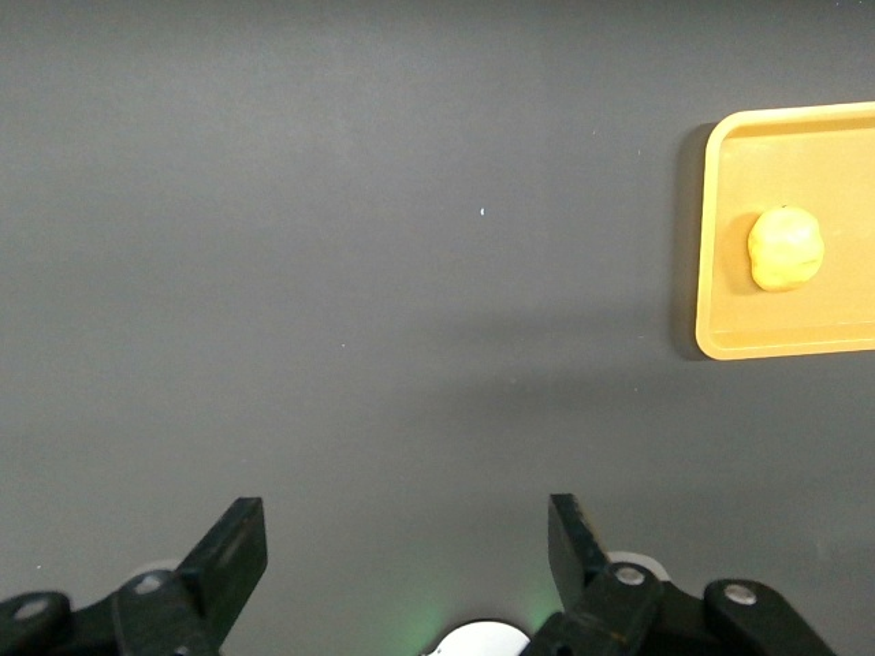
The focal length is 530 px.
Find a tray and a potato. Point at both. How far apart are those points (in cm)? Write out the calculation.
Tray: pixel (723, 274), depth: about 59.8 cm
Potato: pixel (784, 248), depth: about 54.9 cm
Gap in the image plane: about 4.3 cm
Depth gap = 59.8 - 54.9 = 4.9 cm
Straight-line distance = sqrt(gap in the image plane^2 + depth gap^2) = sqrt(4.3^2 + 4.9^2) = 6.5 cm
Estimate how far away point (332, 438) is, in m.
0.652
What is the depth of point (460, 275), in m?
0.599
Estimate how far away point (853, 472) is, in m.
0.672
